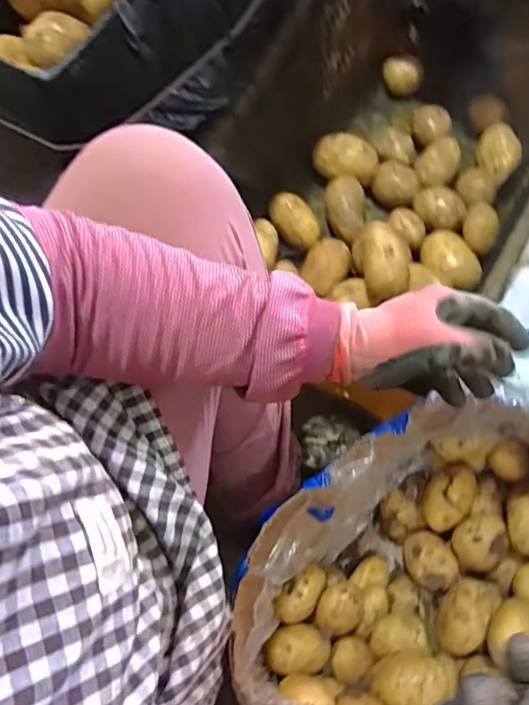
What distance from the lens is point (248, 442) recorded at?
0.557m

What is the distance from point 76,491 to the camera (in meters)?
0.264

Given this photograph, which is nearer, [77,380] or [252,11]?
[77,380]

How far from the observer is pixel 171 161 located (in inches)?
18.67

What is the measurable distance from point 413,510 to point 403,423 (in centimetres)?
22.6

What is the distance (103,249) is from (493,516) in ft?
1.709

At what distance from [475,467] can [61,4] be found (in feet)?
2.684

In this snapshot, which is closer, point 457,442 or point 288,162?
point 457,442

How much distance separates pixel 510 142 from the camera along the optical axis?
0.869 metres

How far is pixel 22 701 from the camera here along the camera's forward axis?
0.194 meters

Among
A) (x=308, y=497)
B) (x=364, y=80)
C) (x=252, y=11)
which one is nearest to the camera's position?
(x=308, y=497)

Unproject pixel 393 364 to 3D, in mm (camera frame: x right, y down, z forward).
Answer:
(100, 14, 379)

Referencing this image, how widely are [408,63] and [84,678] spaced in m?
1.033

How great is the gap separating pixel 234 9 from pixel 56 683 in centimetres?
70.3

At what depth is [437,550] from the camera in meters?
0.570

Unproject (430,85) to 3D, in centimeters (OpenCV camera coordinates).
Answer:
(29.4, -42.4, 96.1)

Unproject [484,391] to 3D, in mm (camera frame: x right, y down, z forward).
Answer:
(197, 37, 425)

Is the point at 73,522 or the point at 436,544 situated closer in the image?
the point at 73,522

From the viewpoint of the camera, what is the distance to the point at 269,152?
835 millimetres

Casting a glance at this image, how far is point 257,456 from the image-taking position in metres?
0.568

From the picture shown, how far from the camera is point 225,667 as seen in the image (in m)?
0.413

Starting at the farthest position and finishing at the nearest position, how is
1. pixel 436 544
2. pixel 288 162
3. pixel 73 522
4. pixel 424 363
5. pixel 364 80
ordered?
pixel 364 80 > pixel 288 162 > pixel 436 544 > pixel 424 363 > pixel 73 522

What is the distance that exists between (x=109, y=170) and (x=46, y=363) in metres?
0.178
